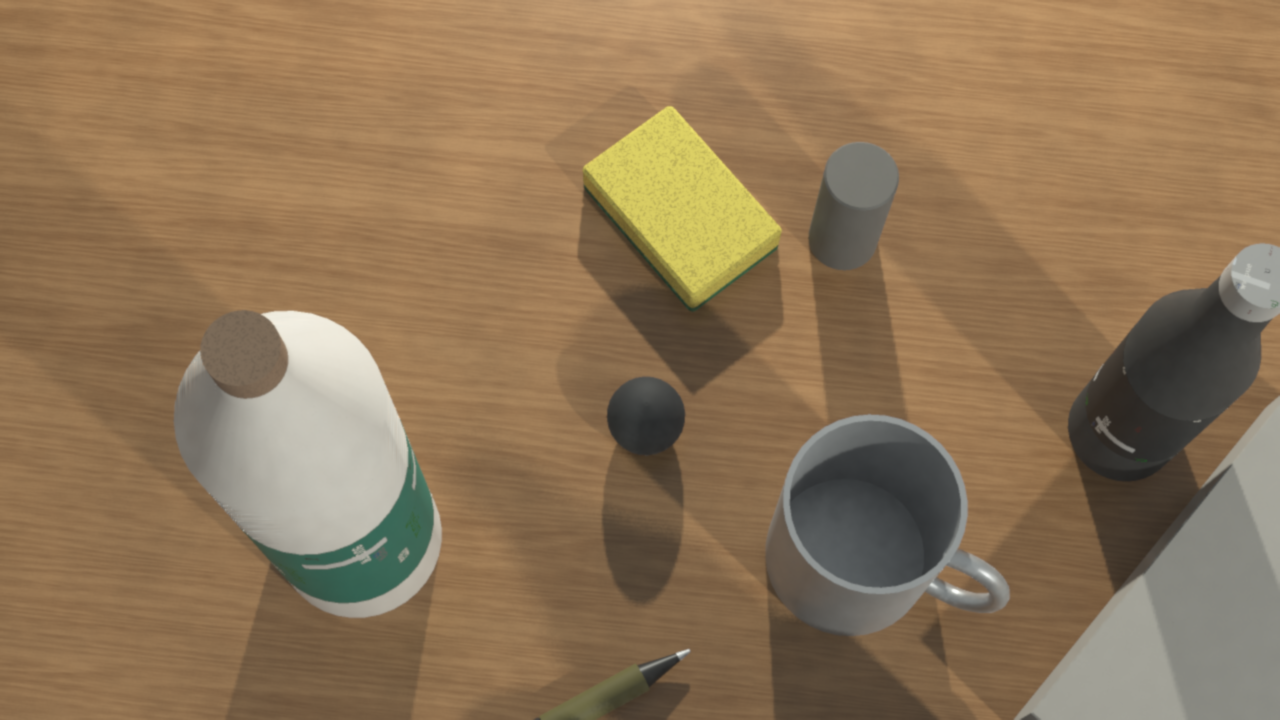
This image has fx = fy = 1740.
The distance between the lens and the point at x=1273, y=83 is 103.8 cm.
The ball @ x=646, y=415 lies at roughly 92.4 cm from the camera.
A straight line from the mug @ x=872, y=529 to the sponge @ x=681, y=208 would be 20.8 cm long.
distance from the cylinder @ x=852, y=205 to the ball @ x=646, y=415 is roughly 15.5 cm
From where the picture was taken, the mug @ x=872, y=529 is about 94.4 cm away.
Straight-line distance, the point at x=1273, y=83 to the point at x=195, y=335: 64.8 cm.
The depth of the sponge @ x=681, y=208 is 98.1 cm.
